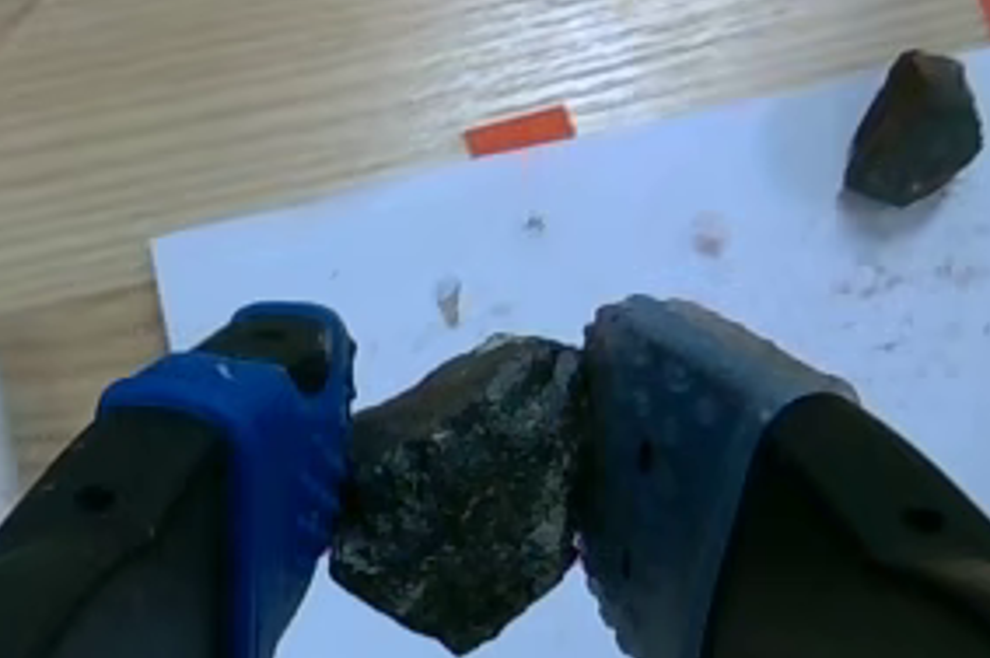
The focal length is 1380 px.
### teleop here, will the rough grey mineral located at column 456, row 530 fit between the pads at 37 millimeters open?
yes

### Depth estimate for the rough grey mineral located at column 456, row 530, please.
140 millimeters

